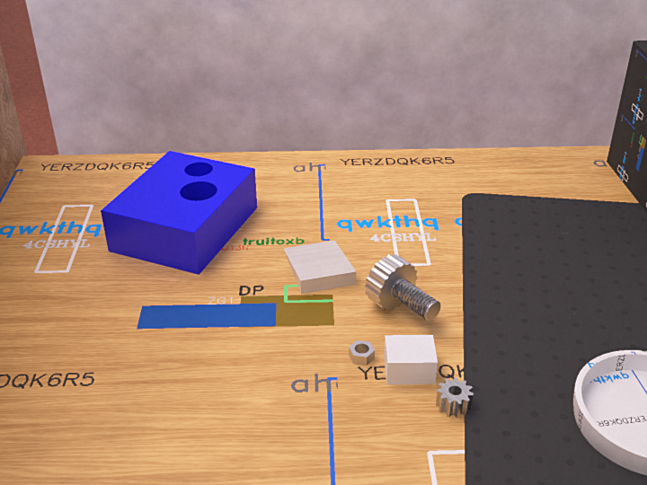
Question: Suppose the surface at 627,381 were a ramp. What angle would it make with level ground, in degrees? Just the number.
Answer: 0

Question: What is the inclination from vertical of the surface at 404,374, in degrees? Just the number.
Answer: 0

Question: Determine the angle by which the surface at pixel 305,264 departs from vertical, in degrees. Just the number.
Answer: 78

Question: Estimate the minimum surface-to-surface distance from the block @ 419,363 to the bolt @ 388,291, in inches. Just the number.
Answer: 1

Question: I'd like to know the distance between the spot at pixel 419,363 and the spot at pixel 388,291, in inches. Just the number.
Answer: 4

